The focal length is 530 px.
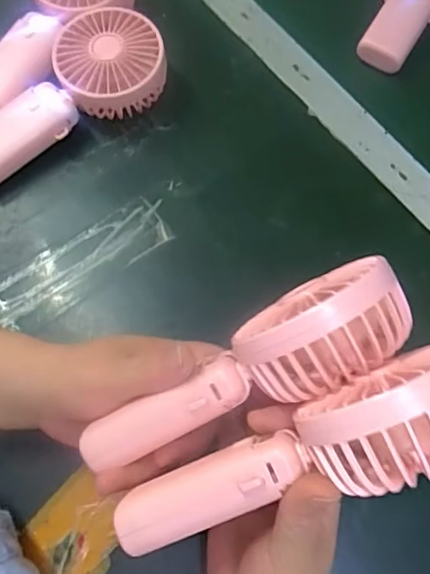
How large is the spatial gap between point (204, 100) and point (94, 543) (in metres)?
0.348

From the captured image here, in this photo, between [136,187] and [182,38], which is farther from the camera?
[182,38]

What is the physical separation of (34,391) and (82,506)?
97mm

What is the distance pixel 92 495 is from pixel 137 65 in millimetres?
315

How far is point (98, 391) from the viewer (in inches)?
11.51

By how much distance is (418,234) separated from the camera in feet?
1.388

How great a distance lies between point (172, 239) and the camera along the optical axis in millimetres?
418

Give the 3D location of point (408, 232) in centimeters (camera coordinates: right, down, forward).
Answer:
(15.8, -4.5, 42.3)

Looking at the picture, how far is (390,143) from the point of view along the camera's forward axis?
0.454 metres

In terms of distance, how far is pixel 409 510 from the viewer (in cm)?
36.9

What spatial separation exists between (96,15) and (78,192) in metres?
0.148

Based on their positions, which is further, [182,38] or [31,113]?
[182,38]

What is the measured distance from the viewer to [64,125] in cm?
42.1

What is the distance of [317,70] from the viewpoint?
0.476m

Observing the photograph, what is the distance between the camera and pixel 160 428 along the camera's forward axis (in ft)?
0.899

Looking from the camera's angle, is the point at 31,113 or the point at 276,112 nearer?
the point at 31,113

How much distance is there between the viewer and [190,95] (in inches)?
18.04

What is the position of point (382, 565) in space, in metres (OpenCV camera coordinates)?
(0.112, 0.184, 0.354)

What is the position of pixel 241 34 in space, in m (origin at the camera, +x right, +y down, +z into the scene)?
(0.026, -0.234, 0.487)

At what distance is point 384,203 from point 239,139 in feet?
0.435
